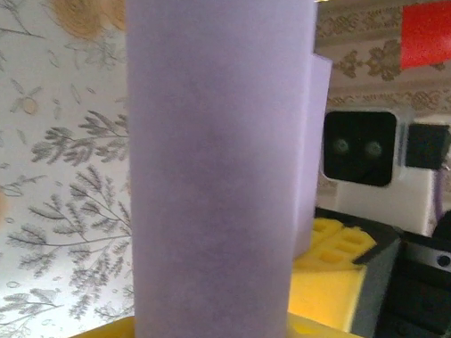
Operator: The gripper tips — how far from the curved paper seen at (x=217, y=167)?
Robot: About 6 centimeters
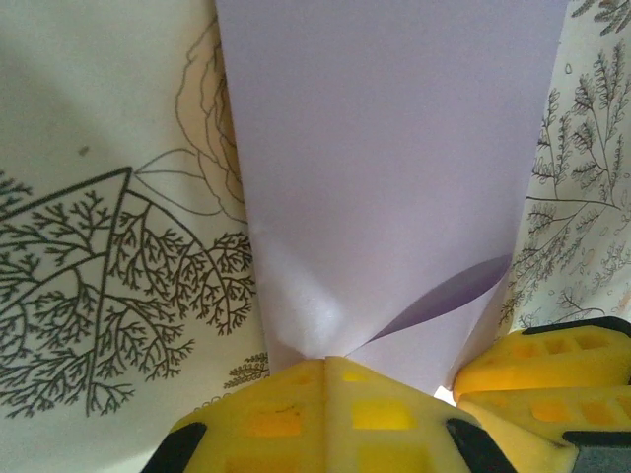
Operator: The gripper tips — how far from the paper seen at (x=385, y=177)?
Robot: About 5 centimeters
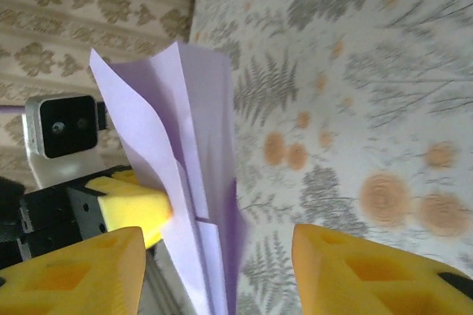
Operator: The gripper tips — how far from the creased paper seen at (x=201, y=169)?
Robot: About 7 centimeters
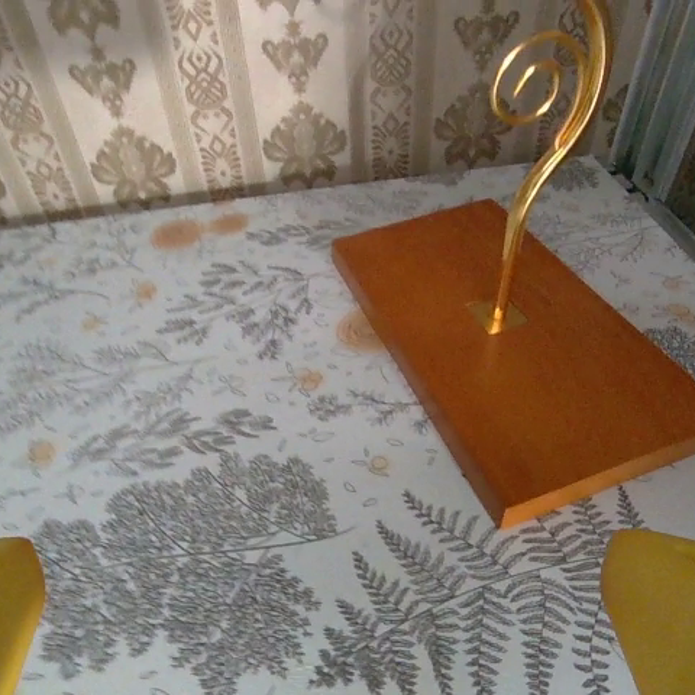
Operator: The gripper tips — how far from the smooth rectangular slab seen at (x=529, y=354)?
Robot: About 23 centimeters
